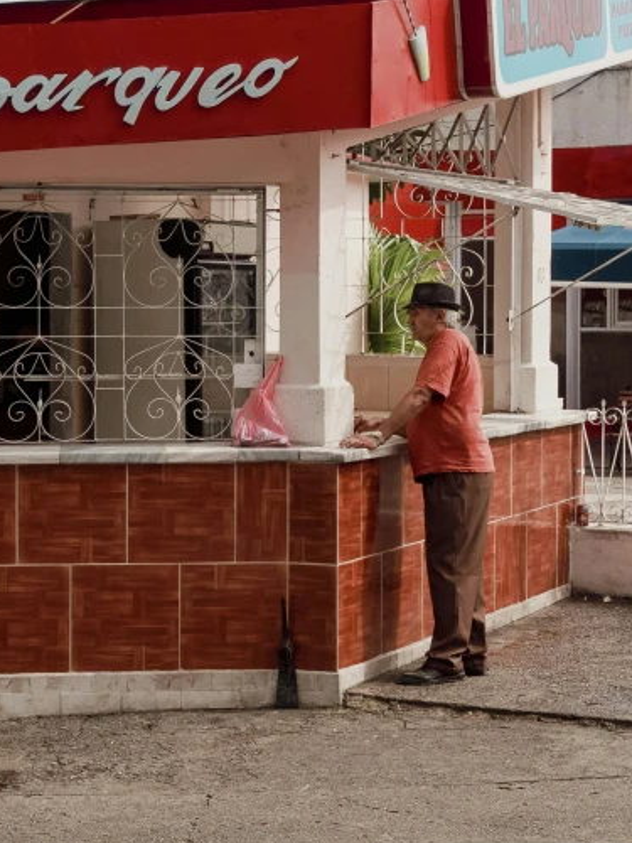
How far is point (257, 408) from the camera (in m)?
8.328
